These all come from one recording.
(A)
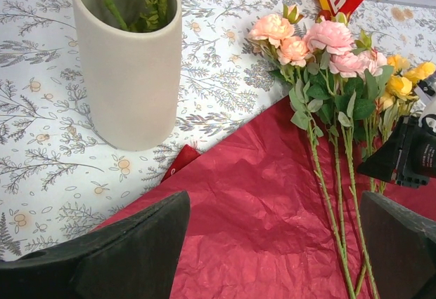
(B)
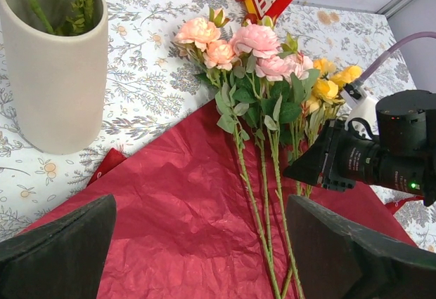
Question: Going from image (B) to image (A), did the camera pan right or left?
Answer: Left.

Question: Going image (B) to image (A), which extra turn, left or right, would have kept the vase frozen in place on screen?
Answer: Right.

